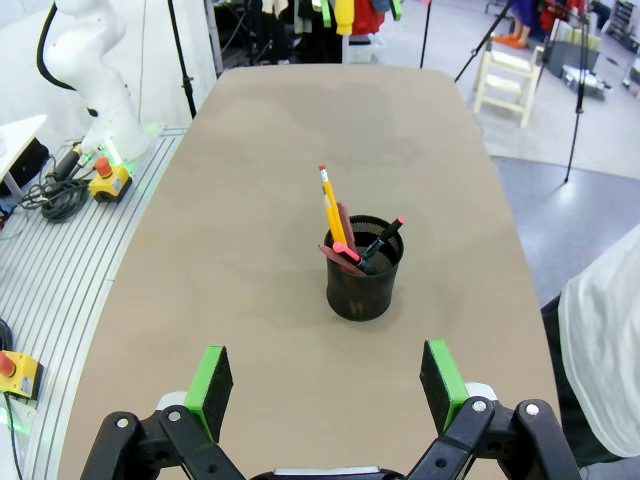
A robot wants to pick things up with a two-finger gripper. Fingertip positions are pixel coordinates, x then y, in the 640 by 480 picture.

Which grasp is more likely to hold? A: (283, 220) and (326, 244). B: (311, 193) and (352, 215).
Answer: B

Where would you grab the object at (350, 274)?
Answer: [[325, 240], [406, 232]]

